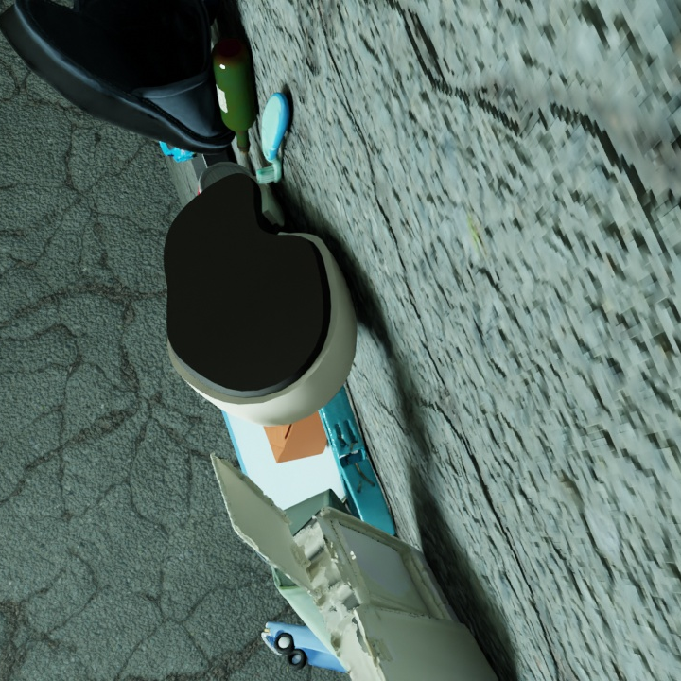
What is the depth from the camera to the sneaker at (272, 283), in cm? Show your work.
Edge pixels: (250, 176), (251, 422)
Actual size across the line of sight: about 16.2 cm
Size in the image = sqrt((251 - 250)^2 + (422 - 176)^2) = 246 px
Focal length: about 870 px
Depth = focal length * actual size / size in the image = 870 * 16.2 / 246 = 57.3 cm
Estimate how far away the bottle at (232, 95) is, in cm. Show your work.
Edge pixels: (228, 38), (246, 152)
Actual size across the line of sight: about 8.0 cm
Size in the image = sqrt((246 - 228)^2 + (152 - 38)^2) = 115 px
Depth = focal length * actual size / size in the image = 870 * 8.0 / 115 = 60.5 cm
